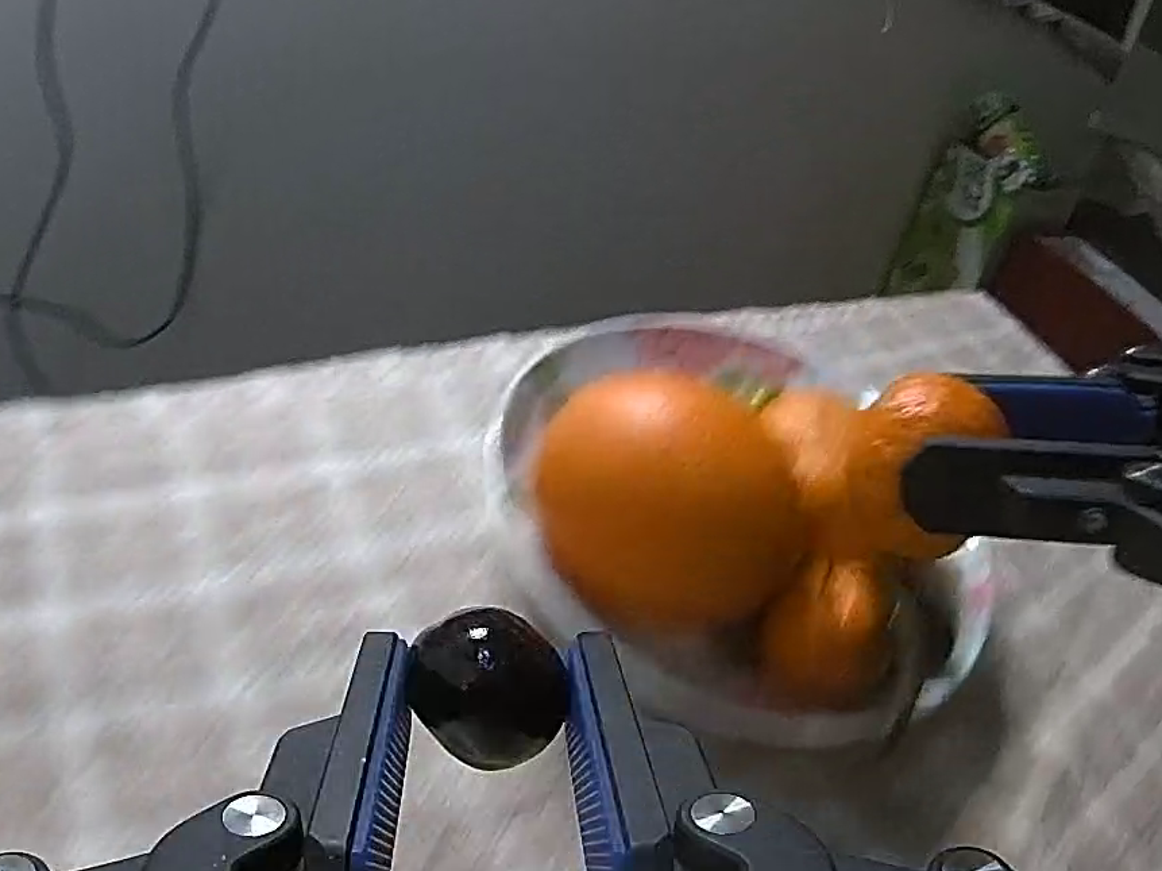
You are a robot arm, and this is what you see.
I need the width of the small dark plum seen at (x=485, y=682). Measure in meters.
0.024 meters
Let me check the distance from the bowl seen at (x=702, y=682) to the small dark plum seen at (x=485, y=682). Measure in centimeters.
11.5 centimeters
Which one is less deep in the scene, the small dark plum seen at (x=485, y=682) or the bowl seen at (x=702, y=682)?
the small dark plum
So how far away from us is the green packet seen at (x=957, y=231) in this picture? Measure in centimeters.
84.6 centimeters
